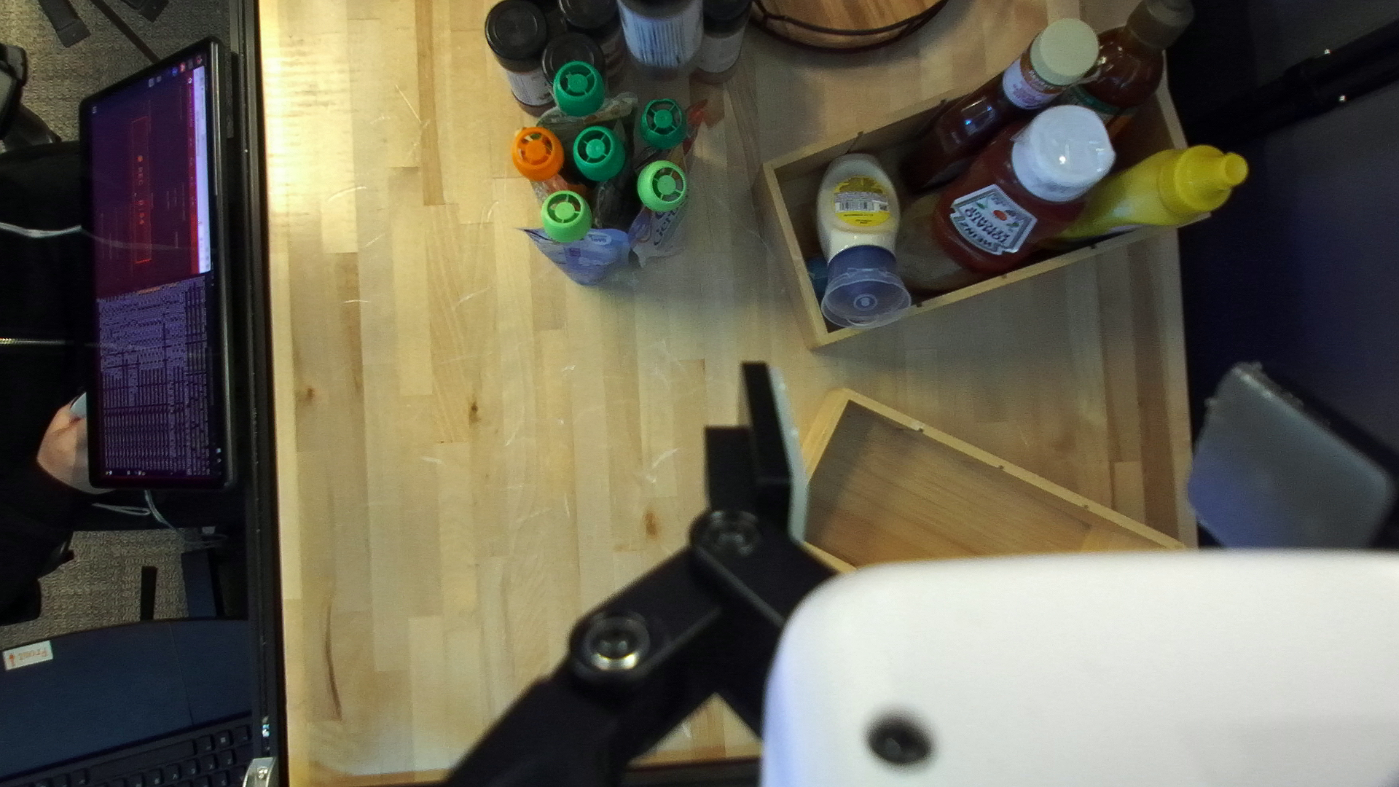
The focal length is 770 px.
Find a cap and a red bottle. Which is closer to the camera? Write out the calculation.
Cap: at (1061, 151), depth ≈ 44.3 cm
Red bottle: at (1008, 206), depth ≈ 49.7 cm
Depths: 44.3 < 49.7
Closer to the camera: cap
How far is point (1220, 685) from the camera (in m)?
0.067
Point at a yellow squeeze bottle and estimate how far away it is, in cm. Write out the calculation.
Pixel: (1163, 192)
Opposite edges: (1144, 159), (1155, 225)
Span in pixels = sqrt((1155 - 1144)^2 + (225 - 159)^2) = 67 px
True span ≈ 4.2 cm
Distance = focal length * true span / span in pixels = 770 * 4.2 / 67 = 48.3 cm
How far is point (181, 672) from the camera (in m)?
0.812
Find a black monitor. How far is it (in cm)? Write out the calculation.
Pixel: (153, 119)
Opposite edges: (151, 70), (161, 487)
Span in pixels = sqrt((161 - 151)^2 + (487 - 70)^2) = 417 px
True span ≈ 35.4 cm
Distance = focal length * true span / span in pixels = 770 * 35.4 / 417 = 65.4 cm
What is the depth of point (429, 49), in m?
0.637
